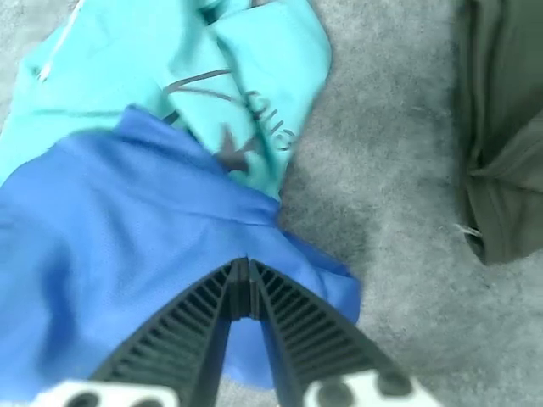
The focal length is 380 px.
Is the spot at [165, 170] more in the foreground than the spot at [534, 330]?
Yep.
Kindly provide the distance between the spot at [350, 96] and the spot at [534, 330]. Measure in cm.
19.3 centimeters.
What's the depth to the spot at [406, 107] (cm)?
23.9 centimeters.
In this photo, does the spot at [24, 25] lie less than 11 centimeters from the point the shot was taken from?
Nope.
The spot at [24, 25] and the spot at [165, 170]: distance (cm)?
15.7 centimeters.
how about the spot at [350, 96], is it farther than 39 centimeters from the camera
Nope.
